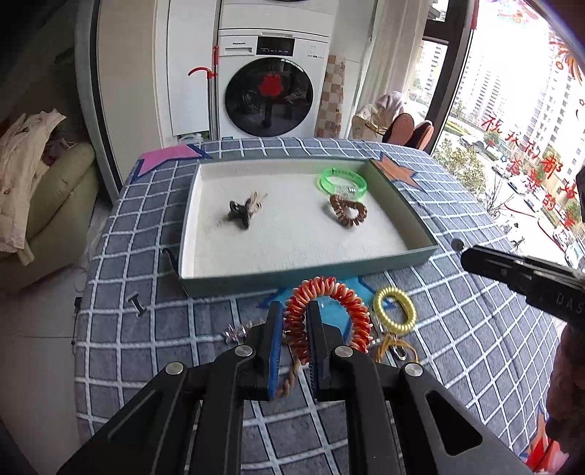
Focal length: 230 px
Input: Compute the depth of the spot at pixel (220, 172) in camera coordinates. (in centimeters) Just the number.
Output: 32.3
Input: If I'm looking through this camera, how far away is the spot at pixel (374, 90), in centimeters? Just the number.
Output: 97.2
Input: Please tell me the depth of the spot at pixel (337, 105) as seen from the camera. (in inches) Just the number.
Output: 47.9
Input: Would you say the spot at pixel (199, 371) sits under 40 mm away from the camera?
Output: no
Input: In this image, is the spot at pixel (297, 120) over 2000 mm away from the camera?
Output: no
